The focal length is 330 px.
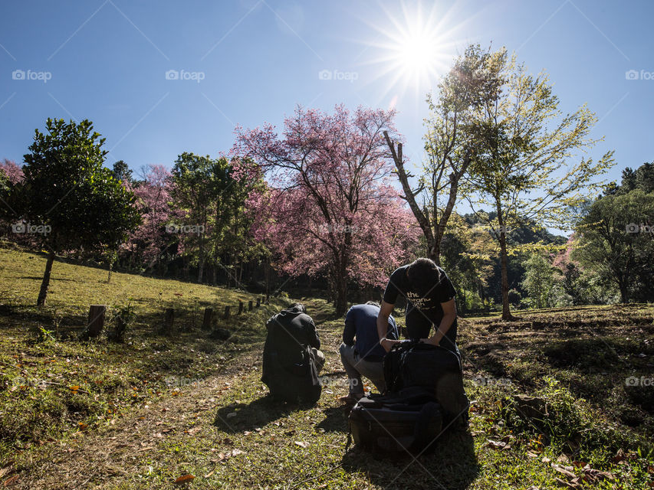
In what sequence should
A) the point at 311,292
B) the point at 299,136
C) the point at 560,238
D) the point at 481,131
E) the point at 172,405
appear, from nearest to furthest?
the point at 172,405 → the point at 481,131 → the point at 299,136 → the point at 311,292 → the point at 560,238

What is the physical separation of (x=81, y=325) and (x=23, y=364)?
11.1 ft

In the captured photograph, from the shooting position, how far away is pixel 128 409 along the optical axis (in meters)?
5.58

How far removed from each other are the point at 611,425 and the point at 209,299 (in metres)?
19.8

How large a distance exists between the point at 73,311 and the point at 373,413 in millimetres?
10808

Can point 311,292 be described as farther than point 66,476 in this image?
Yes

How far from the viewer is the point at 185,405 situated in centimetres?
594

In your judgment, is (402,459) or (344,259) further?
(344,259)

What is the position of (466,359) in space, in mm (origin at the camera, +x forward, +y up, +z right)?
(7933, -2771, 3369)

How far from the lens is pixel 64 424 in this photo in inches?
180

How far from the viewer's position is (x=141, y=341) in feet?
29.3

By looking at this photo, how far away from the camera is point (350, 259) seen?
2088 cm

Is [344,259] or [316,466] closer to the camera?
[316,466]

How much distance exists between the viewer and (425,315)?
4.47 m

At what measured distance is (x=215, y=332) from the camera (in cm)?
1157

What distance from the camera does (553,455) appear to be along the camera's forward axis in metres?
3.63

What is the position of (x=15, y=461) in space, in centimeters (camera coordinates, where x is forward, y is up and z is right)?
(371, -249, -358)

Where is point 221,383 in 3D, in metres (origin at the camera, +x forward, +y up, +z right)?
(7.27, -3.11, -2.37)

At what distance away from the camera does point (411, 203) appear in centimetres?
1303

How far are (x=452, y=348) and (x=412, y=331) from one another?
0.60m

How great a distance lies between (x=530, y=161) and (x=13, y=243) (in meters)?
36.2

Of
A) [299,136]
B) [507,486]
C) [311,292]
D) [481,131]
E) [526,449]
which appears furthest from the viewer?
[311,292]

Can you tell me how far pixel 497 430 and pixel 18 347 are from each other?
865 centimetres
